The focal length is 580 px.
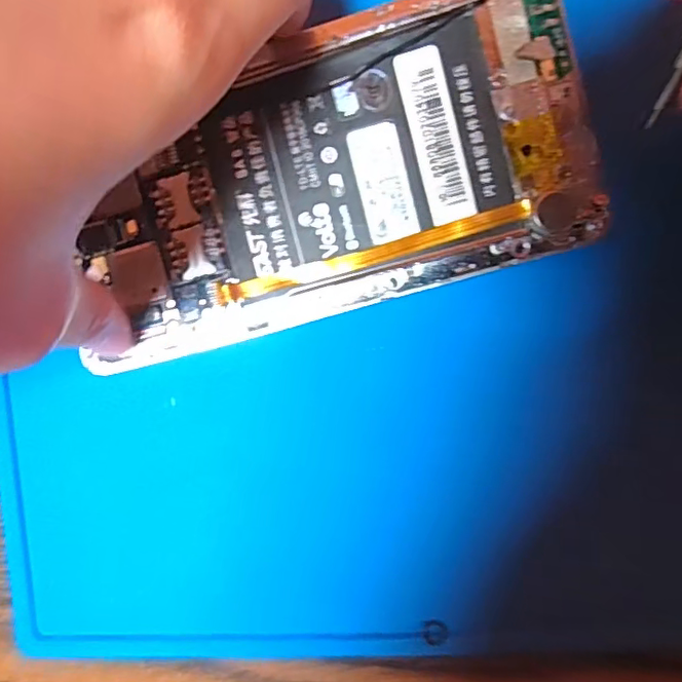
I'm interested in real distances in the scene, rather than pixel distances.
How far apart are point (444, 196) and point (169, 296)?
7.5 centimetres

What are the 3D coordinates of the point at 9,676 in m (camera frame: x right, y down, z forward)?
(-0.101, 0.102, 0.171)

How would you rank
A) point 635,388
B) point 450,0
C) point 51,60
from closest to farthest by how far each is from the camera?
point 51,60 → point 450,0 → point 635,388

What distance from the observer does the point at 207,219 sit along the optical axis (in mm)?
148

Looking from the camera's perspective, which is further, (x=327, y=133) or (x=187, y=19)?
(x=327, y=133)

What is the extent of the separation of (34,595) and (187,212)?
122mm

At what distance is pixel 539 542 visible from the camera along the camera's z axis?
0.167 metres

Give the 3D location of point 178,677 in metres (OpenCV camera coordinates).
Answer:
(-0.048, 0.099, 0.169)

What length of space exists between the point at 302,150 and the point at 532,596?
137 millimetres

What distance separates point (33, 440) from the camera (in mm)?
164

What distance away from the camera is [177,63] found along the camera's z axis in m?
0.079

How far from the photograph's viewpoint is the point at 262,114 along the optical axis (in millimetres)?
148

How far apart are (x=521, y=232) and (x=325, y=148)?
5.3 centimetres

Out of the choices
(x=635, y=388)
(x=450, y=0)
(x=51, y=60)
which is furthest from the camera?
(x=635, y=388)

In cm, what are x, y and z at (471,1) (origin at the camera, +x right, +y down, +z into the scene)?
(3.1, -8.2, 14.3)

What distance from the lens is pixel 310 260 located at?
151mm

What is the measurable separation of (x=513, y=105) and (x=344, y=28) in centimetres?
4.6

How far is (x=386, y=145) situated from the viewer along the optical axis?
5.81 inches

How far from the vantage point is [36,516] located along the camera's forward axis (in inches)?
6.52

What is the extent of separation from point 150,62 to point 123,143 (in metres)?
0.011

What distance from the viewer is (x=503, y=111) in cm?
14.5

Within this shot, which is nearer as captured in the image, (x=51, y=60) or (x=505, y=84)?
(x=51, y=60)

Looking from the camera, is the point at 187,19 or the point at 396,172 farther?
the point at 396,172
